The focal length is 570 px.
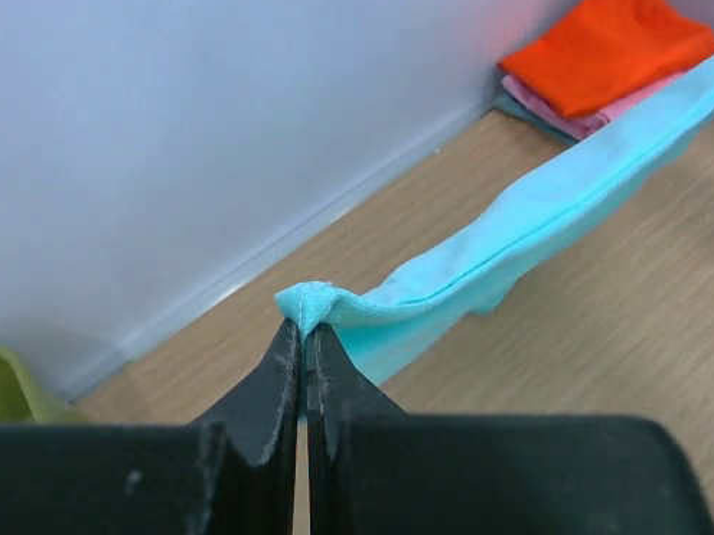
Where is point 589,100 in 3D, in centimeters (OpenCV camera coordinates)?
(29.2, -21.1, 72.9)

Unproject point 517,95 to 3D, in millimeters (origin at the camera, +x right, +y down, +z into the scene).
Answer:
(229, -246, 824)

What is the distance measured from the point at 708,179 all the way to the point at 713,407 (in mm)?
310

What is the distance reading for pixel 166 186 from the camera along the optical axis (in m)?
0.611

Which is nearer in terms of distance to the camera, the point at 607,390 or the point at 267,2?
the point at 267,2

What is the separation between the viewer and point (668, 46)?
2.435ft

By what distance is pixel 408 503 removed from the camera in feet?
0.105

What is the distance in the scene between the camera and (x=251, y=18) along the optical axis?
1.802 feet

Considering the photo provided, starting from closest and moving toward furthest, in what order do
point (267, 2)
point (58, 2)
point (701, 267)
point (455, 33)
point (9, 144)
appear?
point (58, 2) < point (9, 144) < point (267, 2) < point (701, 267) < point (455, 33)

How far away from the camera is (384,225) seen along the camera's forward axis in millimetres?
774

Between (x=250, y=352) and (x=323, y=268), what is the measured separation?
0.146 metres

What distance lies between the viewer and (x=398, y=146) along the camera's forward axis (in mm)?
835

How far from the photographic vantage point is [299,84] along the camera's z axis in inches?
25.28

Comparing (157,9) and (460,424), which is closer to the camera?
(460,424)

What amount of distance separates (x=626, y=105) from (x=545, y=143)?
11.5cm

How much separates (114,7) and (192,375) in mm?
416

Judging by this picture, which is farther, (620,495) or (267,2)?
(267,2)

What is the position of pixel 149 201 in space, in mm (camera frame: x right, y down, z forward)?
(-228, -73, 608)

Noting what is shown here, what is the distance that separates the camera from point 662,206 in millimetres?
732

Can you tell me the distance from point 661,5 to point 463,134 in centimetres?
30.6

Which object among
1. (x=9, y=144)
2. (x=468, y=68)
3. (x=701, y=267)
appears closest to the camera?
(x=9, y=144)

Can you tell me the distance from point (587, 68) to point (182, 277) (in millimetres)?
594

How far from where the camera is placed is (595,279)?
0.688m
